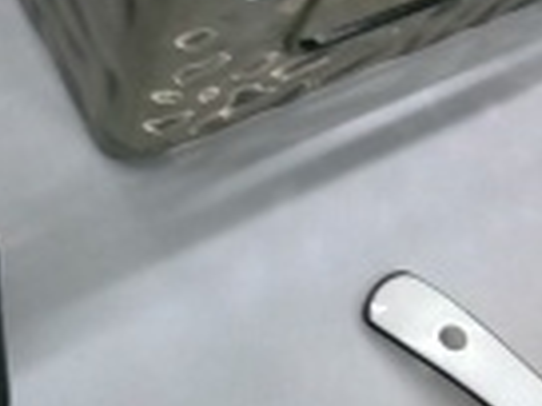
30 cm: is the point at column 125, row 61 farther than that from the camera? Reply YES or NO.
NO
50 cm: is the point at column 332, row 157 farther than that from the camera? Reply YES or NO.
NO
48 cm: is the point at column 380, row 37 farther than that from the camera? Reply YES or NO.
NO
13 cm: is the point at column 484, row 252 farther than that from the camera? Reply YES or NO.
YES
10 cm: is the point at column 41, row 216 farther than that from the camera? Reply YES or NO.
YES
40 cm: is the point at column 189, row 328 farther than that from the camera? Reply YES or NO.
NO
